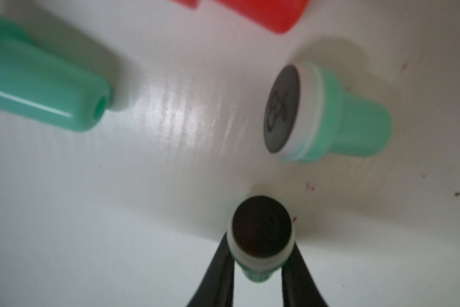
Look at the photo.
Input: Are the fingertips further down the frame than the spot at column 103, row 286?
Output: no
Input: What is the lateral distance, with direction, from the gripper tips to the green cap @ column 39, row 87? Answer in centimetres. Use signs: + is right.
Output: -5.8
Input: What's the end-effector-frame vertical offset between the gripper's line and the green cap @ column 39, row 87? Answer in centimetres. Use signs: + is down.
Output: -7.7
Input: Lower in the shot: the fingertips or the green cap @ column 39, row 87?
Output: the fingertips
